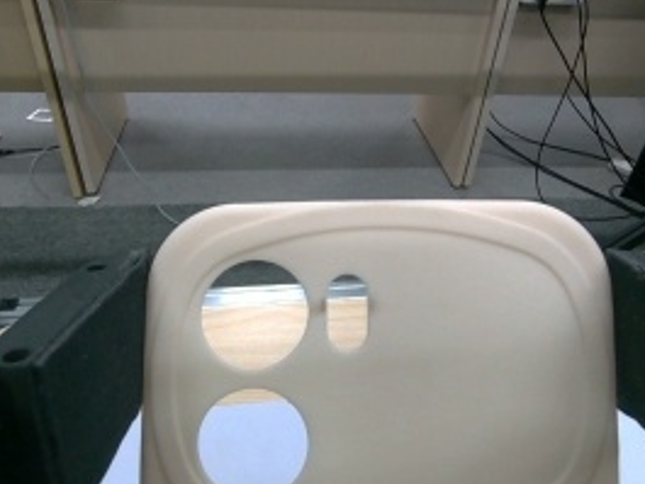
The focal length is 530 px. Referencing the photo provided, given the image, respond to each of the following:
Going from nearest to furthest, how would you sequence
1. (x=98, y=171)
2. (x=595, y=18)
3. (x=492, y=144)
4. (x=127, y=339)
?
(x=127, y=339)
(x=595, y=18)
(x=98, y=171)
(x=492, y=144)

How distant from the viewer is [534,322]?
3.60 inches

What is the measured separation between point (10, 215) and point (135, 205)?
338 millimetres

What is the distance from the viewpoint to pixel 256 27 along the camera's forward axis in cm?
135.5

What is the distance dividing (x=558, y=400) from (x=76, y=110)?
1.61 meters

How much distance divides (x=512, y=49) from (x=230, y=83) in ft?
2.56

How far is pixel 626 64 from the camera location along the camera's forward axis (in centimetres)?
147.2

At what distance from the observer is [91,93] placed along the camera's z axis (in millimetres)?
1568

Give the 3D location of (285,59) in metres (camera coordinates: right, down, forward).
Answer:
(-0.098, -0.491, 1.417)

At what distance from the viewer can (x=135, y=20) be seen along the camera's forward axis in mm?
1321

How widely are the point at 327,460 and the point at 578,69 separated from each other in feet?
5.27

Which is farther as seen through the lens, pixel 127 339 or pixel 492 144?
pixel 492 144

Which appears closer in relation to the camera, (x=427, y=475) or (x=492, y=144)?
(x=427, y=475)

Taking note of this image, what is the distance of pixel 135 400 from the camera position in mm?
89

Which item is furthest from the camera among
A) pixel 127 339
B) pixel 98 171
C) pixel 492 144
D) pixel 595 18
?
pixel 492 144

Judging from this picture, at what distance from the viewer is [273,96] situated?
2.22 meters

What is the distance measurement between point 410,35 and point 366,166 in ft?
1.64

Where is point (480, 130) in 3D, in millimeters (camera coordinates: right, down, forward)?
(482, -341, 1598)

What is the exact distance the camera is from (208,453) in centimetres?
27.9

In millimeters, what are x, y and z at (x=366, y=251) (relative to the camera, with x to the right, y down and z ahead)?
(8, 2, 91)

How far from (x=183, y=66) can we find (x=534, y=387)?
146.2 centimetres

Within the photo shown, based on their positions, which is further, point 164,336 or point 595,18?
point 595,18

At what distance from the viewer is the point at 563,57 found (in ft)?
4.58
